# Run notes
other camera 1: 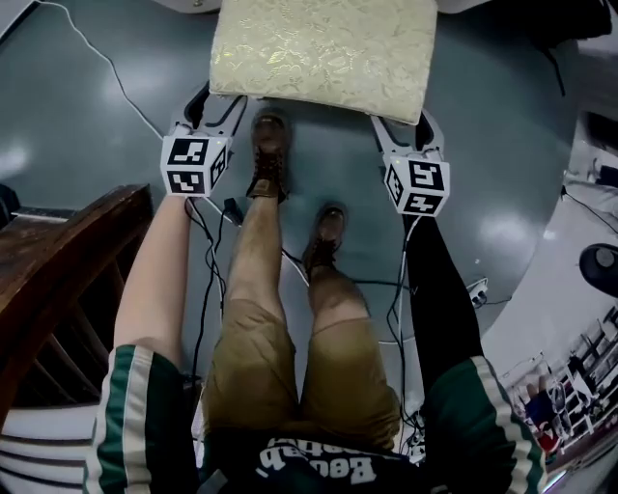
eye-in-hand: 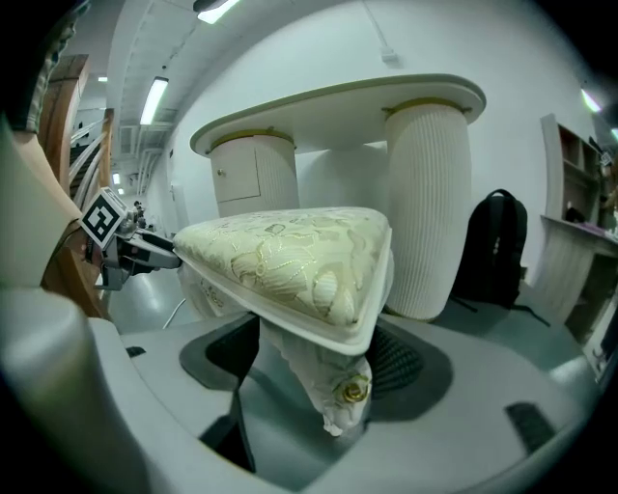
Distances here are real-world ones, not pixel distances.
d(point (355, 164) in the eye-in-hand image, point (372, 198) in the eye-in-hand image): 19 cm
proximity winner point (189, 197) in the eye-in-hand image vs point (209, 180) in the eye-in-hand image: point (209, 180) in the eye-in-hand image
